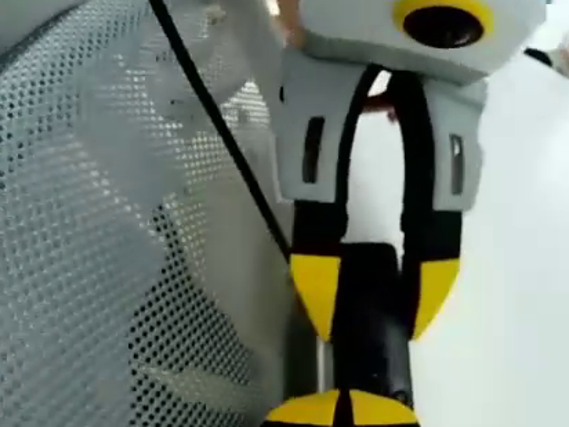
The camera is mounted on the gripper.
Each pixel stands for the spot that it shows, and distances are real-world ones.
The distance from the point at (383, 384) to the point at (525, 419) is 4.0 inches.
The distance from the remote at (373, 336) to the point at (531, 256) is 5.7 inches.
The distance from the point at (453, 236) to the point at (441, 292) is 1.0 inches.
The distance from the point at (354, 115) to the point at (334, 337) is 4.0 inches.
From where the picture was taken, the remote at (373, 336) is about 4.8 inches away.
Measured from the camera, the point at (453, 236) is 4.4 inches away.
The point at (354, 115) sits 4.3 inches from the camera.
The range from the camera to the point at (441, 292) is 4.5 inches.
